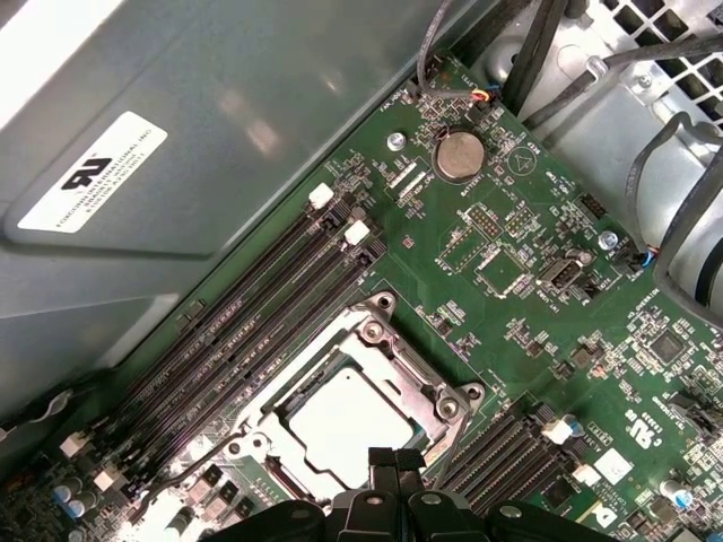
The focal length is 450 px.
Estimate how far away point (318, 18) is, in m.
0.11
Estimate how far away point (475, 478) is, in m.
0.19
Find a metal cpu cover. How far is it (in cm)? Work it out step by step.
Position in the image: (357, 392)
Opposite edges: (286, 487), (419, 354)
Apparent span = sqrt((419 - 286)^2 + (487 - 354)^2) = 188 px
Real span ≈ 8.2 cm
Distance = focal length * real span / apparent span = 450 * 8.2 / 188 = 19.6 cm
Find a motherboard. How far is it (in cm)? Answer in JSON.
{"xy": [441, 290], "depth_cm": 19.4}
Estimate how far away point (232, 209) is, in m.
0.16
